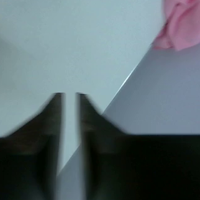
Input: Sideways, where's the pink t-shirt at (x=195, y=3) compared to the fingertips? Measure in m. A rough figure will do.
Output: right: 0.20 m
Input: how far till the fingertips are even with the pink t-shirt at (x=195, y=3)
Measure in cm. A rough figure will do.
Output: 24 cm
